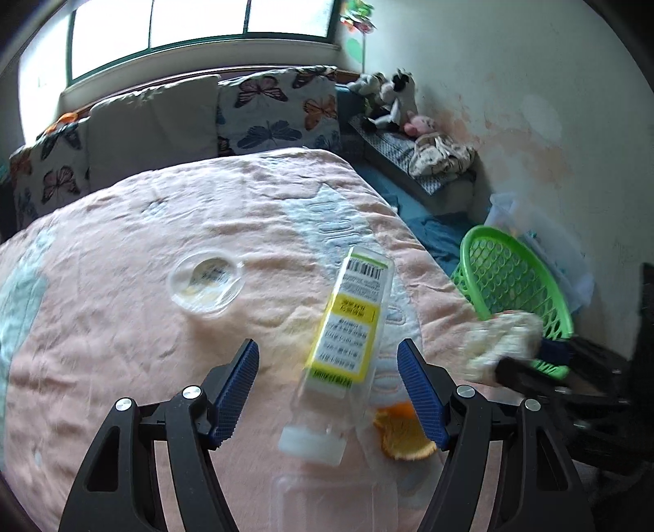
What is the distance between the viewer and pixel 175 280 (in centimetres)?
20.0

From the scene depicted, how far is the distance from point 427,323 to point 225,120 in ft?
3.309

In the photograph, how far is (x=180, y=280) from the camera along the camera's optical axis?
0.665ft

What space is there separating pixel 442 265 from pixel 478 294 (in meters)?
0.538

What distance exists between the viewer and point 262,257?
0.256 metres

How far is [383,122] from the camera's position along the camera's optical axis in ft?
3.332

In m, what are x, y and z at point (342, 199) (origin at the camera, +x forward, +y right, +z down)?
(0.350, 0.024, -0.114)

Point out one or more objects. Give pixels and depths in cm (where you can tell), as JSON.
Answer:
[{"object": "orange peel", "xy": [402, 436], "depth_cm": 14.7}, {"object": "clear plastic bottle", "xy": [347, 340]}, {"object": "basket", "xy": [510, 278], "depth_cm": 39.2}, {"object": "pink blanket", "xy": [123, 327], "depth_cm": 17.5}, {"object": "clear round lid", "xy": [207, 282]}]

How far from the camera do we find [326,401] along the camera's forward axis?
0.424 feet

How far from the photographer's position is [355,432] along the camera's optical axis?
0.162 meters

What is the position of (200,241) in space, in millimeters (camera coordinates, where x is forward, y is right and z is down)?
(256, -140, -41)

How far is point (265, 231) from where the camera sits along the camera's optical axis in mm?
282

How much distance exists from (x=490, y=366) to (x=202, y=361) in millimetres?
206

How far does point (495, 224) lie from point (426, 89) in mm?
836

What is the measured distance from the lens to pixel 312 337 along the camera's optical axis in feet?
0.683

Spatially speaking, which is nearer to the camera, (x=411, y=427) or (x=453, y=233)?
(x=411, y=427)

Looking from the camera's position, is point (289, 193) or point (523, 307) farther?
point (523, 307)

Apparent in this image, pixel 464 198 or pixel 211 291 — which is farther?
pixel 464 198
